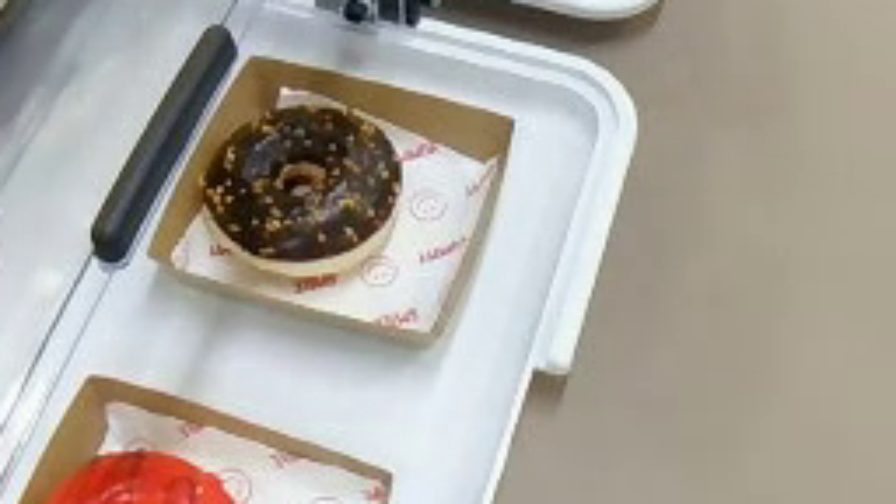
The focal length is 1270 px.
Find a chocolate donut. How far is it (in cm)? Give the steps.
Position in the image: (306, 180)
Edge pixels: (204, 190), (397, 190)
Apparent size = 397 - 204 = 193 px
Physical size ≈ 9.2 cm
Depth = focal length * physical size / apparent size = 1270 * 9.2 / 193 = 60.5 cm
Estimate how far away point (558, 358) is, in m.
0.56
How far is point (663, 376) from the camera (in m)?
0.59
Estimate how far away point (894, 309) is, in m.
0.62
